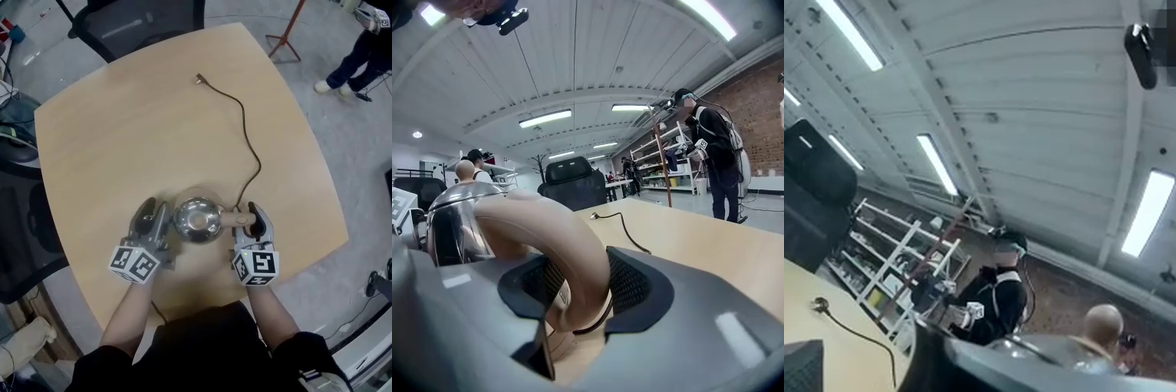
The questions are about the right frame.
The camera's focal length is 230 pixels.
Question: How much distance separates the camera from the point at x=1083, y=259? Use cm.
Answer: Around 308.2cm

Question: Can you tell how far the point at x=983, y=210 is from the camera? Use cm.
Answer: Around 323.5cm

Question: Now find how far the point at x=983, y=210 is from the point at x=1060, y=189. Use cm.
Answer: Around 114.0cm

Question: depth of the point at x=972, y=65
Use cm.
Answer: Around 173.9cm

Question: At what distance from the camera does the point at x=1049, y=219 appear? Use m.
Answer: Around 2.854m

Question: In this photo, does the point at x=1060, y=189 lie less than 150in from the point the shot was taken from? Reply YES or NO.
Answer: YES

